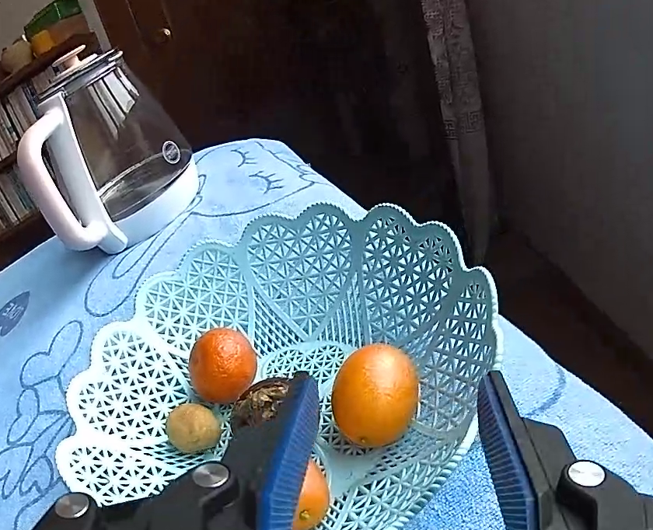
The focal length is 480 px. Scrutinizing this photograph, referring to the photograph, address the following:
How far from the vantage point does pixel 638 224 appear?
26.36 inches

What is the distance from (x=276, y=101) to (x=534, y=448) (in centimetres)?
192.5

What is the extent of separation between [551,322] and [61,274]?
99.7 cm

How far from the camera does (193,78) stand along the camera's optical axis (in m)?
1.75

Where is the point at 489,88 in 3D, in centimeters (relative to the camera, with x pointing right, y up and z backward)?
(36.2, 40.5, -99.2)

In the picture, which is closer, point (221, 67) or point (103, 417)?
point (103, 417)

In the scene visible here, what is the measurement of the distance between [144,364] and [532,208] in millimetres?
1003

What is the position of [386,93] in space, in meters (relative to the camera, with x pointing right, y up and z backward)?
(0.140, 0.422, -1.116)

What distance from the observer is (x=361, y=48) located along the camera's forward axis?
112.8 cm

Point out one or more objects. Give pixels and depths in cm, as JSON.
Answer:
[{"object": "light blue lattice basket", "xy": [322, 262], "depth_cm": 27.7}, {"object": "dark fruit", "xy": [261, 402], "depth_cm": 20.8}, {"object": "yellowish fruit", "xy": [193, 427], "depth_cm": 21.9}]

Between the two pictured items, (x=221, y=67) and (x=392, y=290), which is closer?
(x=392, y=290)

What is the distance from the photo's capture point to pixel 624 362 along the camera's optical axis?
2.797 ft

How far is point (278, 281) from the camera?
286 millimetres

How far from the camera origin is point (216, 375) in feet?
0.76

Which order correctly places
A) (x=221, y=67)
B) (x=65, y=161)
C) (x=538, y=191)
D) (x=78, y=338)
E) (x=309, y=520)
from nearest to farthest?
1. (x=309, y=520)
2. (x=78, y=338)
3. (x=65, y=161)
4. (x=538, y=191)
5. (x=221, y=67)

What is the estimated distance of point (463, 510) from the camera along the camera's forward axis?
6.22 inches

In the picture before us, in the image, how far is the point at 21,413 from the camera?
30.8 centimetres

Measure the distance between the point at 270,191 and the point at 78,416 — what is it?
0.905 ft
